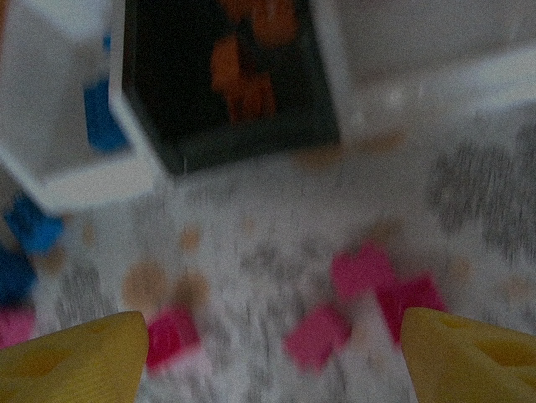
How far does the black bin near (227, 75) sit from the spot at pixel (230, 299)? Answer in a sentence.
Taking depth into account, the spot at pixel (230, 299) and the black bin near (227, 75) are 16 cm apart.
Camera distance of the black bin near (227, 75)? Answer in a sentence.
The distance from the camera to the black bin near (227, 75) is 23 cm.
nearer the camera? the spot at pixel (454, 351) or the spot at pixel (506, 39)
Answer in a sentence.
Comparing the spot at pixel (454, 351) with the spot at pixel (506, 39), the nearer to the camera is the spot at pixel (454, 351).
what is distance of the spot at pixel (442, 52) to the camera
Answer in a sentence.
In this image, the depth of the spot at pixel (442, 52) is roughly 22 cm.
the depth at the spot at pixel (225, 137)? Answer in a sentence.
The camera is separated from the spot at pixel (225, 137) by 21 cm.
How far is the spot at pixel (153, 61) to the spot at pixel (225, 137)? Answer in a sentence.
Between the spot at pixel (153, 61) and the spot at pixel (225, 137), the distance is 7 cm.
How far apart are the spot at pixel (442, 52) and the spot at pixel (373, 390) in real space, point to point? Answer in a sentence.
The distance of the spot at pixel (442, 52) from the spot at pixel (373, 390) is about 22 cm.
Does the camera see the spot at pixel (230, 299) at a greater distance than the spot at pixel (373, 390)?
yes
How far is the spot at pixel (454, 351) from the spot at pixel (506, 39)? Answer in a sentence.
The direct distance between the spot at pixel (454, 351) and the spot at pixel (506, 39) works out to 22 cm.
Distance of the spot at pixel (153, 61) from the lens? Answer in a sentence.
The estimated depth of the spot at pixel (153, 61) from the camera is 22 cm.
